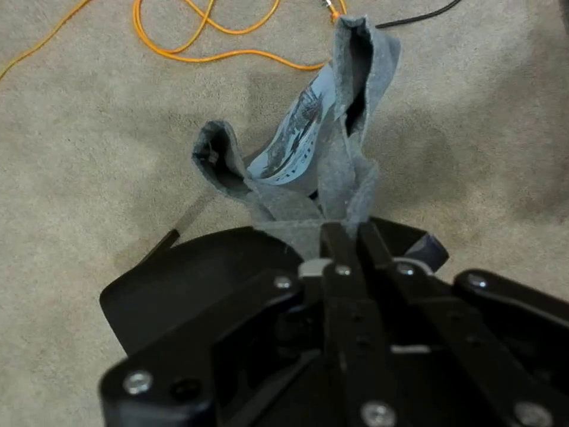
Depth check: is the grey cloth tote bag seen at (x=339, y=184) in front of the beige carpet seen at (x=40, y=237) from the camera's point of view? (yes/no)
=> Yes.
How far does the camera sit from pixel (x=180, y=351)?
=> Around 9.2 centimetres.
Give the depth of pixel (x=328, y=40) relative to the camera.
=> Around 109.7 centimetres.
For this image, determine the depth of pixel (x=237, y=76).
=> Around 112.4 centimetres.
What distance separates pixel (x=410, y=163) from the camera?
=> Around 116.5 centimetres.
If I'm looking through this camera, how far away is pixel (x=2, y=57)?
=> Around 113.1 centimetres.
As seen in the photo, which lies farther from the camera: pixel (x=165, y=116) or pixel (x=175, y=324)?
=> Pixel (x=165, y=116).
